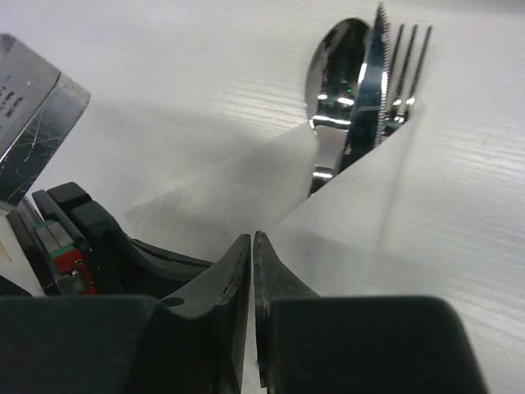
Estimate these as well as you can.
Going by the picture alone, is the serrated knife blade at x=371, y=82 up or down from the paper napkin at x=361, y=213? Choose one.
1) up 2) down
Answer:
1
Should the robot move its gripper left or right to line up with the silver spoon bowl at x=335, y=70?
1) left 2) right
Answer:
2
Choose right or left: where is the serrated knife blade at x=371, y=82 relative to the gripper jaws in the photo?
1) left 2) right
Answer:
2
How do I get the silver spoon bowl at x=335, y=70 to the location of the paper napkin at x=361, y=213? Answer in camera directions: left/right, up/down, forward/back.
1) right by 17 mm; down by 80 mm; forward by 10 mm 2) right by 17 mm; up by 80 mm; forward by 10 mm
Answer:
1
